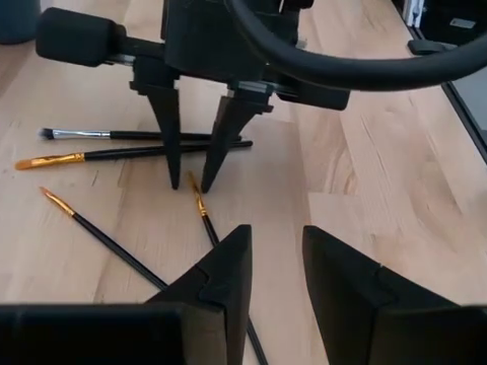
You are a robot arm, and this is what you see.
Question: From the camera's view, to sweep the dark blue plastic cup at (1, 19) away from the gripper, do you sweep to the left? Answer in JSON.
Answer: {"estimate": "yes"}

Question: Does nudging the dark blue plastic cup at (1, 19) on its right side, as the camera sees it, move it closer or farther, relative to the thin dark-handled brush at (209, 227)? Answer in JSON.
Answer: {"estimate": "farther"}

